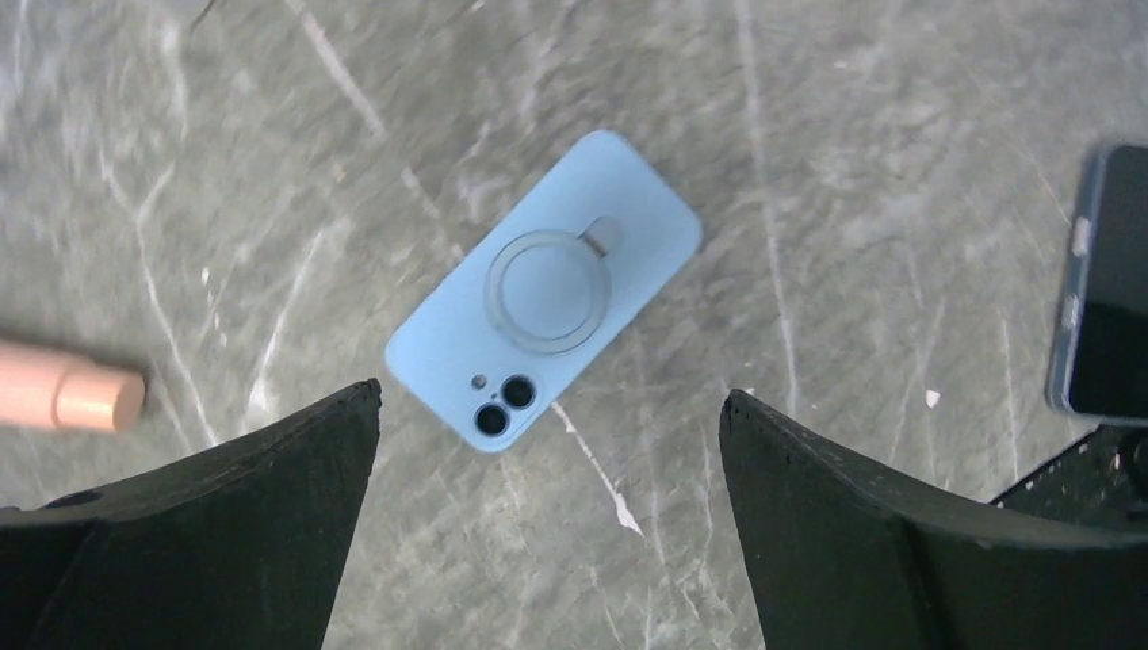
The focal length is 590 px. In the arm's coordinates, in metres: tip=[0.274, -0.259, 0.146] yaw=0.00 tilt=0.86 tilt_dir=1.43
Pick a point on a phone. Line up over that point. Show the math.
Phone: pixel (576, 260)
Spot straight below the gripper: (516, 354)
Error right in the picture: about 0.026 m
Error up in the picture: about 0.043 m
Picture right, in the arm's axes = (cos(yaw), sin(yaw)) = (cos(0.00), sin(0.00)) = (1.000, 0.000)
Picture up, in the arm's axes = (-sin(yaw), cos(yaw)) = (0.000, 1.000)
Move = error right * picture right + error up * picture up = 0.026 * (1.000, 0.000) + 0.043 * (0.000, 1.000) = (0.026, 0.043) m
Target = tip + move = (0.274, -0.259) + (0.026, 0.043) = (0.300, -0.216) m
Length of the move = sqrt(0.026^2 + 0.043^2) = 0.050 m
Lined up before moving (within 0.02 m)? 0.050 >= 0.02, so no
